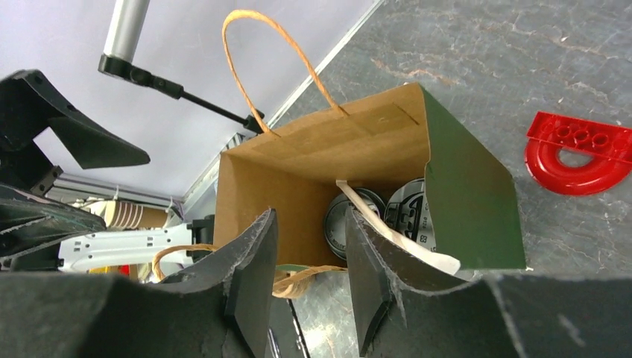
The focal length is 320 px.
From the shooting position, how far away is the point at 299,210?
390 millimetres

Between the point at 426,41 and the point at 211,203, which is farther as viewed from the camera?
the point at 211,203

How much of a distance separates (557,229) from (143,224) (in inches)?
35.66

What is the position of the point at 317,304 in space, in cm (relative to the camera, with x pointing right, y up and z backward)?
(0.5, -20.9, -54.1)

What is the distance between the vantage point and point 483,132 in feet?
1.401

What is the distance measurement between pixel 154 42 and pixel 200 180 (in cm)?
40.4

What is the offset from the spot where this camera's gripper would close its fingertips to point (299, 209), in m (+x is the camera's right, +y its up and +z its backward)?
(-0.017, -0.019, -0.240)

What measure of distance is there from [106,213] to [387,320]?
90.4 cm

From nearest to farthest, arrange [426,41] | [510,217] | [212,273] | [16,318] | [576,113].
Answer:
[16,318] < [212,273] < [510,217] < [576,113] < [426,41]

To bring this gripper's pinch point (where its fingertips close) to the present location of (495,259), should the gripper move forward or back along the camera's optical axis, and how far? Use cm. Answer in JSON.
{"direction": "forward", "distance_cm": 11.0}

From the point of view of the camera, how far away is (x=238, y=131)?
834 millimetres

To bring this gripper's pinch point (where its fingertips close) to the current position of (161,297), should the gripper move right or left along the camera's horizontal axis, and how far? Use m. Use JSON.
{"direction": "left", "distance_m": 0.019}

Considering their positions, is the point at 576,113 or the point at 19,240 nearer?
the point at 19,240

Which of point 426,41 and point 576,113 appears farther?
point 426,41

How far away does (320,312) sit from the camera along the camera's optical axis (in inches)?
20.96

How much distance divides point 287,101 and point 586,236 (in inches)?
22.63

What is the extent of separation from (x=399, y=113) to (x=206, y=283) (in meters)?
0.200

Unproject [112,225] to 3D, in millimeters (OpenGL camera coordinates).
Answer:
(-507, -115, -805)

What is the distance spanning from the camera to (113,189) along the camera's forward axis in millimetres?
820

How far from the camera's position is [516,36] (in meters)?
0.426

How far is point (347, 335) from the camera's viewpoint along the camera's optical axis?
0.489 m

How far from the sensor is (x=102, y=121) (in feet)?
2.204

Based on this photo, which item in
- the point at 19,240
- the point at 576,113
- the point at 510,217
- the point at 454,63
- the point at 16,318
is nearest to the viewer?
the point at 16,318

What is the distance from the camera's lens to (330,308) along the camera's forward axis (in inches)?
20.52

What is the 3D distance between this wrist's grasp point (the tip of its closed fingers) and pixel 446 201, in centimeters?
9.4

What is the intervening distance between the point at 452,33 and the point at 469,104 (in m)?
0.128

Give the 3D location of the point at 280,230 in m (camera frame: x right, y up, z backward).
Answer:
(-0.038, -0.056, -0.364)
